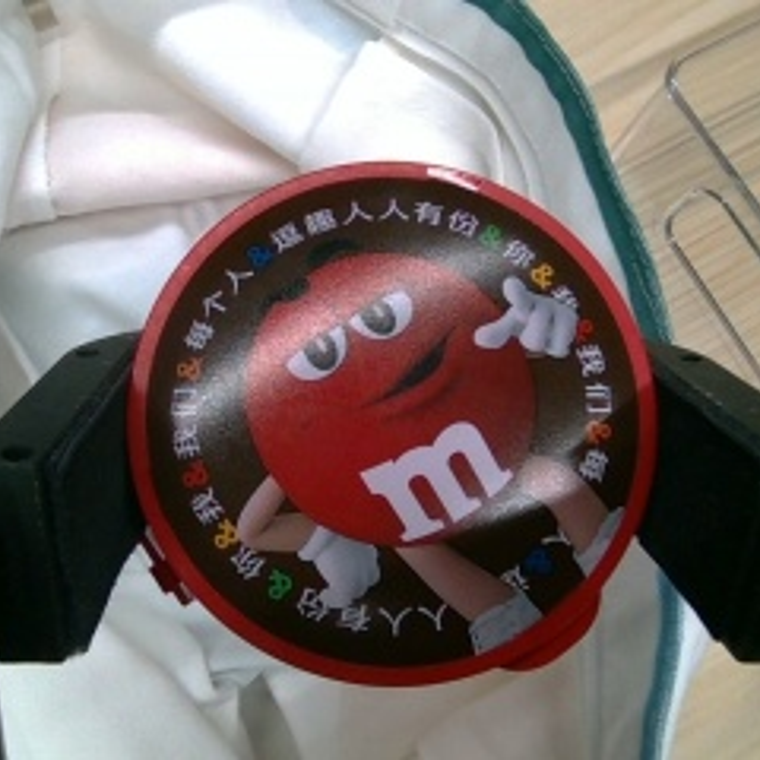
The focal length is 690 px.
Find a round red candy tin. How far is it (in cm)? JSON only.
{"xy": [394, 419], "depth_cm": 7.4}
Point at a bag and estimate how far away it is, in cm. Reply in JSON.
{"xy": [26, 159], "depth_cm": 23.0}
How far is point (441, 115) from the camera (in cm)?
23.0
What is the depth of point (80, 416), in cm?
7.4
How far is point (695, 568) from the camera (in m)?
0.08
